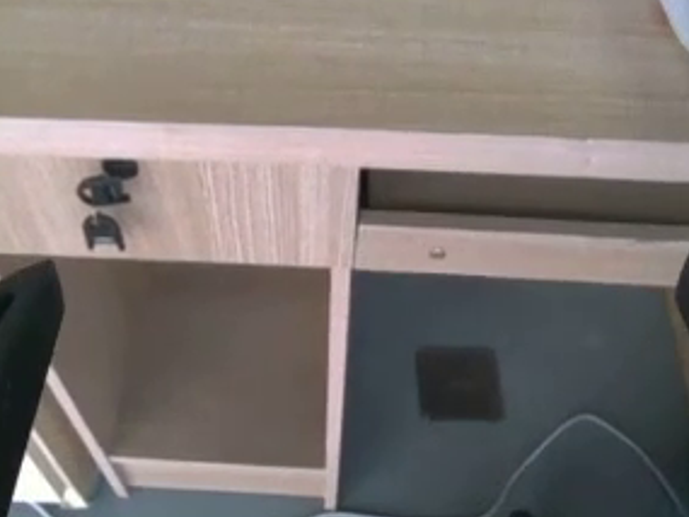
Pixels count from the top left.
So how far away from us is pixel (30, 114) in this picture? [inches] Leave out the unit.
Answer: 16.5
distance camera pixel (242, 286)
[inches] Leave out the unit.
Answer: 41.5
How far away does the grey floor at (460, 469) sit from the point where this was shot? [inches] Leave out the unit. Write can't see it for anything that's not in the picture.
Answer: 40.7
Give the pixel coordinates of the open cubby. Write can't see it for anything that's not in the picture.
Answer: (221, 361)
